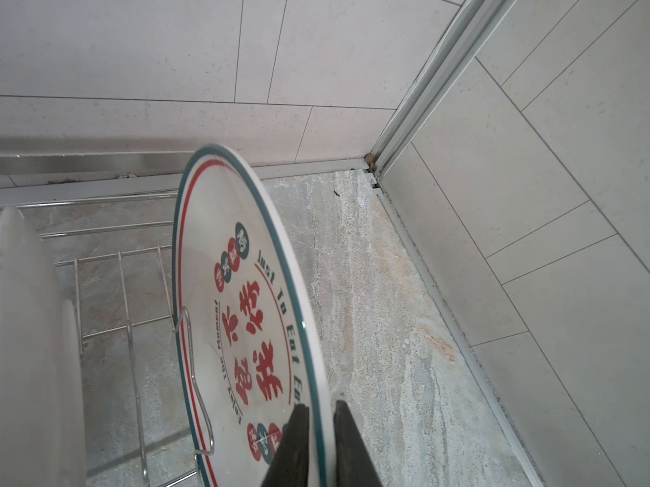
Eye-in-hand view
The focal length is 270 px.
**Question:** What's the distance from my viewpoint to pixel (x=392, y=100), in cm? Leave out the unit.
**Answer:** 40.2

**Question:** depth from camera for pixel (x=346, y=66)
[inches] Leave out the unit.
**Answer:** 12.8

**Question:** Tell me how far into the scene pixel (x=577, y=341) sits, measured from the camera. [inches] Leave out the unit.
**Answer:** 12.2

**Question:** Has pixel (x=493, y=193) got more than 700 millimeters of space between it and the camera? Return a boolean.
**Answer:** False

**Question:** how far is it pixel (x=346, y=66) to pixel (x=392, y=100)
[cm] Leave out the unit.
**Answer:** 10.4

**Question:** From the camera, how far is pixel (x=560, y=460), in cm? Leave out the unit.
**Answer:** 33.7

